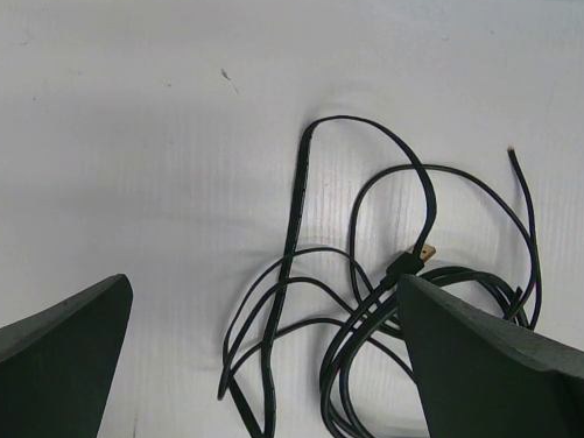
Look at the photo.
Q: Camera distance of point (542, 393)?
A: Close to 7.3 centimeters.
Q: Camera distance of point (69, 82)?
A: It's about 25.9 centimeters away.
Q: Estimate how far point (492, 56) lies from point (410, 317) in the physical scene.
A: That's roughly 21.7 centimeters.
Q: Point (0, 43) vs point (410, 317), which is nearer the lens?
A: Point (410, 317), it seems.
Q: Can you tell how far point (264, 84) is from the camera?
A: Point (264, 84) sits about 27.3 centimeters away.
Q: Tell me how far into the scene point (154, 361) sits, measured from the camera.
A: It's about 27.5 centimeters away.
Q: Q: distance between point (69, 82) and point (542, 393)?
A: About 27.3 centimeters.
